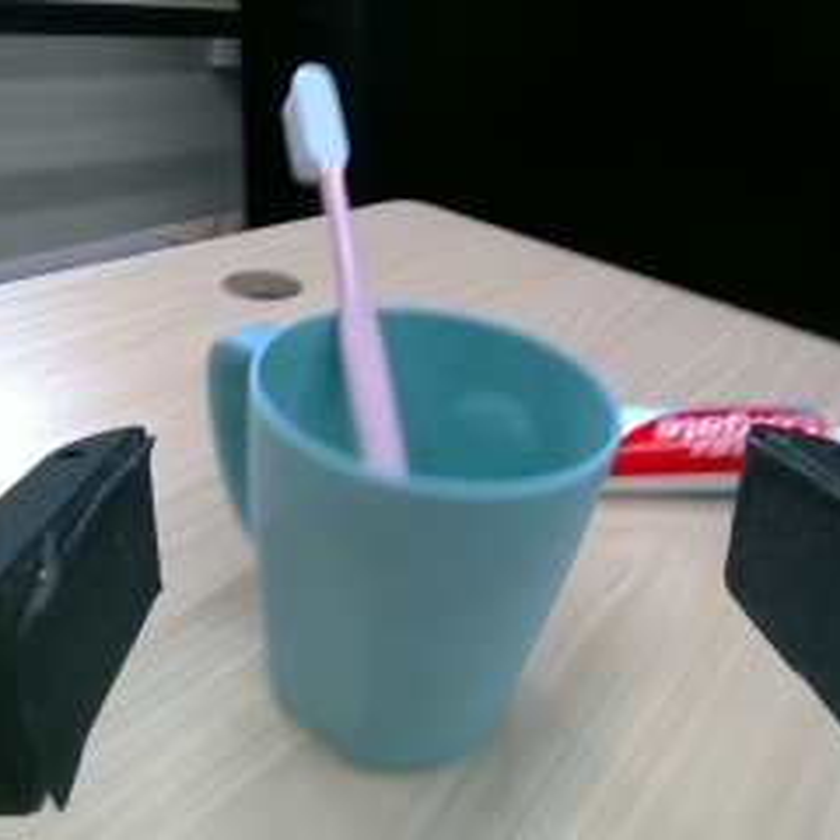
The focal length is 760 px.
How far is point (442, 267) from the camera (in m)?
0.535
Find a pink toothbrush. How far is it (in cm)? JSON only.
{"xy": [348, 246], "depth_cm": 20.4}
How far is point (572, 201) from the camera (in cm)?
116.7
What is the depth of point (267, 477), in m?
0.164
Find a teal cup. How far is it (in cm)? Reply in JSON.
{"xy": [418, 526], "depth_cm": 14.7}
